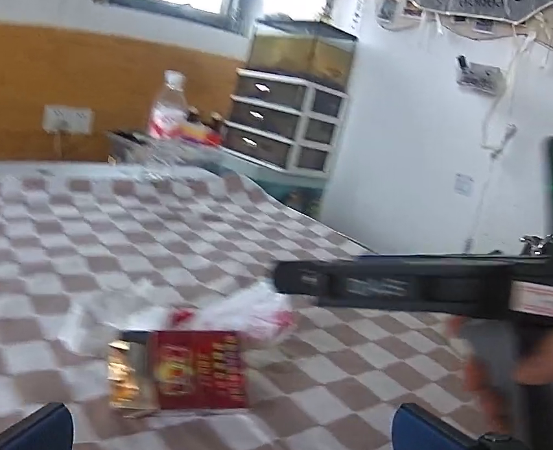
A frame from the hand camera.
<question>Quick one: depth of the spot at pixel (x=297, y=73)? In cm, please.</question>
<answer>143.2 centimetres</answer>
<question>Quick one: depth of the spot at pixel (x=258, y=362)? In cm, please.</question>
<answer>38.7 centimetres</answer>
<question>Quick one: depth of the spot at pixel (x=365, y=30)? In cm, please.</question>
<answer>147.9 centimetres</answer>
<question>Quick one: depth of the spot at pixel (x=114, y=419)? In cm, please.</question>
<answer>27.3 centimetres</answer>
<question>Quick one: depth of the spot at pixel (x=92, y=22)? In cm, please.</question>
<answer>144.5 centimetres</answer>
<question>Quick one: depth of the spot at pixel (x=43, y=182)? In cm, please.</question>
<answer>69.5 centimetres</answer>
